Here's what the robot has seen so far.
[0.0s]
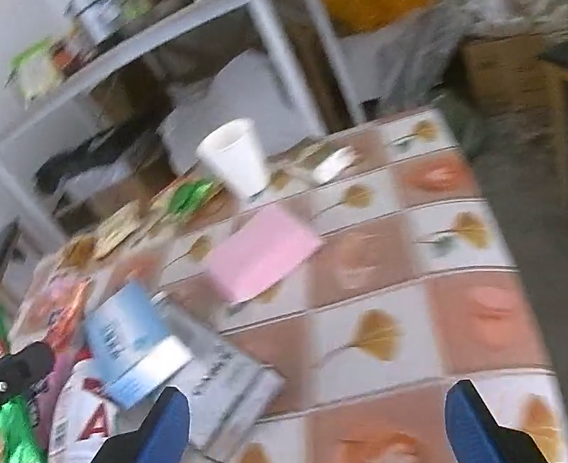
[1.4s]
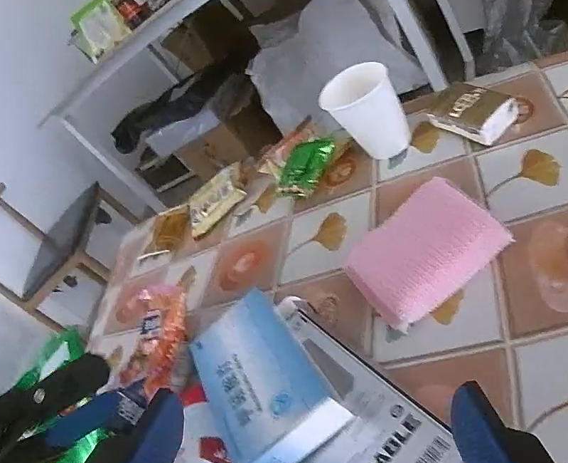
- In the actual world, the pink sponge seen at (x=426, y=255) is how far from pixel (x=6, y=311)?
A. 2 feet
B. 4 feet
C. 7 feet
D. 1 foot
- C. 7 feet
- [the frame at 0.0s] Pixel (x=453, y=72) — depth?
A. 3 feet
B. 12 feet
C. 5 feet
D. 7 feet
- C. 5 feet
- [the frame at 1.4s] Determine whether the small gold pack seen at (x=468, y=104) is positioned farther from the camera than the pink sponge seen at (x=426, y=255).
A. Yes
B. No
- A. Yes
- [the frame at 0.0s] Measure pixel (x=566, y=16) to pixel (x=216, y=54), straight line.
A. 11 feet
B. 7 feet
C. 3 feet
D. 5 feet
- D. 5 feet
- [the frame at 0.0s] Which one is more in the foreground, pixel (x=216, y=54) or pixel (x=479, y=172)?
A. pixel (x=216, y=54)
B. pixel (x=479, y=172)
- B. pixel (x=479, y=172)
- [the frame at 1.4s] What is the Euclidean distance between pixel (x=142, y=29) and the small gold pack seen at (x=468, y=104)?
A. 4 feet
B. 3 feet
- B. 3 feet
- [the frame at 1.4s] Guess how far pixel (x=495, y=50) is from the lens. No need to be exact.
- 3 feet.
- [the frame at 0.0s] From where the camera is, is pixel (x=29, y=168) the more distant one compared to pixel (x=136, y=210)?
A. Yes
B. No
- A. Yes
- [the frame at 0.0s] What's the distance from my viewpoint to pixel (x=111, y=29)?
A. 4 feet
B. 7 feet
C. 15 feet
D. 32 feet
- A. 4 feet
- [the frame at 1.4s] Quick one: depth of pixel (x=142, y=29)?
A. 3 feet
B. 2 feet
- A. 3 feet
